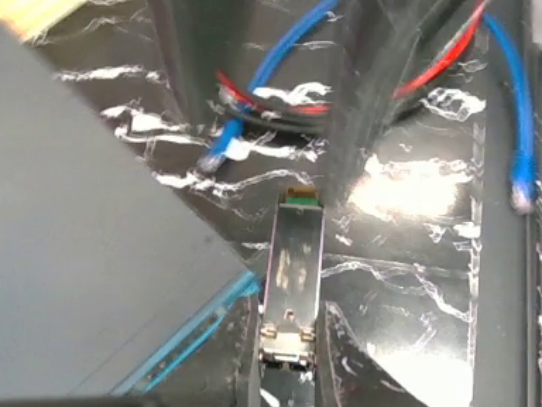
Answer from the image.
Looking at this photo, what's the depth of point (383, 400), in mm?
78 millimeters
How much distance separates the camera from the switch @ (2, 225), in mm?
362 millimeters
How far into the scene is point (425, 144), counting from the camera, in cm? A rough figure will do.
41 centimeters
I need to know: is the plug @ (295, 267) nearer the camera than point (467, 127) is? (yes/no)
yes
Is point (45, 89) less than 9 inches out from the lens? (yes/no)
no
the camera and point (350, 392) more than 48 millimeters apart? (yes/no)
yes
